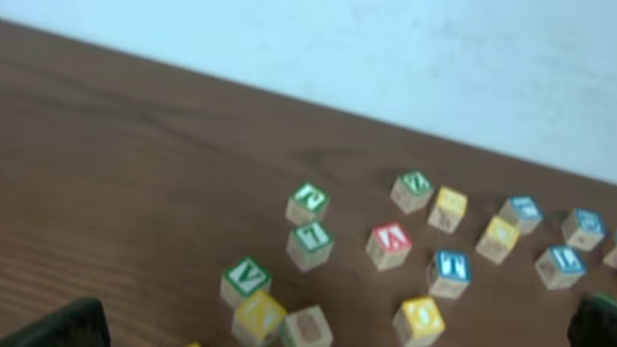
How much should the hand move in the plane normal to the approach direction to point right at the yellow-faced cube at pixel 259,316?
5.9 centimeters left, 20.2 centimeters down

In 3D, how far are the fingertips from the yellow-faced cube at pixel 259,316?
29.5 centimeters

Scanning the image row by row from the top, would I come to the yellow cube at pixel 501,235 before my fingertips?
Yes

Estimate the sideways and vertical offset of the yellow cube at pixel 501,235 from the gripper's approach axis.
16.8 centimeters right, 21.5 centimeters down

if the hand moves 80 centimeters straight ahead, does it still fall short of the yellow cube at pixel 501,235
No

